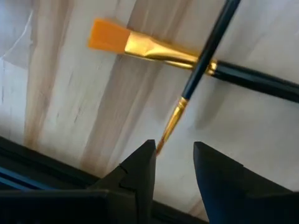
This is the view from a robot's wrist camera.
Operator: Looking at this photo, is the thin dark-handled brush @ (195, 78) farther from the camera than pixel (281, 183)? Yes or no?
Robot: No
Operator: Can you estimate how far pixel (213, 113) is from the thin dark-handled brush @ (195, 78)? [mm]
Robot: ~25 mm
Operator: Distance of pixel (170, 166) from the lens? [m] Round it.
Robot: ~0.13 m
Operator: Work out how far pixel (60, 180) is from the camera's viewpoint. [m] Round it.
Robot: ~0.15 m
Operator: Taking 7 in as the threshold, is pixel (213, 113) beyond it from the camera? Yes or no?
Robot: No
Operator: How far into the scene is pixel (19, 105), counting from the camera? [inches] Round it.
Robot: ~5 in
